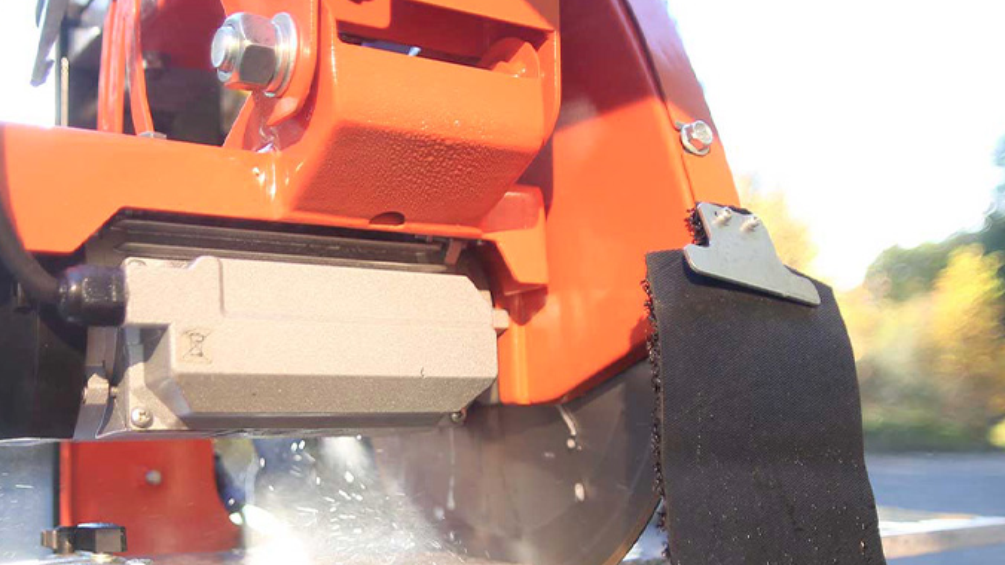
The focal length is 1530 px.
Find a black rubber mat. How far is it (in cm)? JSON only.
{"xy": [760, 472], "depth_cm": 71.7}
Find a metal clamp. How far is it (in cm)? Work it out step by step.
Position in the image: (745, 256)
Endpoints: (696, 210), (816, 304)
Size in the image = sqrt((816 - 696)^2 + (304 - 210)^2) = 152 px
True size ≈ 7.3 cm
Distance = focal length * true size / size in the image = 1530 * 7.3 / 152 = 73.5 cm
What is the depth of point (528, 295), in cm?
85.5
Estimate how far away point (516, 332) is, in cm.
85.7
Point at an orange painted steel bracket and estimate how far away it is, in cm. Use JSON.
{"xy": [115, 185], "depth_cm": 74.4}
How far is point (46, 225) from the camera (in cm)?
73.1
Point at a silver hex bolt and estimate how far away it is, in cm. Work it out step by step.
Position in the image: (256, 52)
Endpoints: (213, 57), (298, 46)
Size in the image = sqrt((298 - 213)^2 + (57 - 46)^2) = 86 px
True size ≈ 4.1 cm
Distance = focal length * true size / size in the image = 1530 * 4.1 / 86 = 72.9 cm
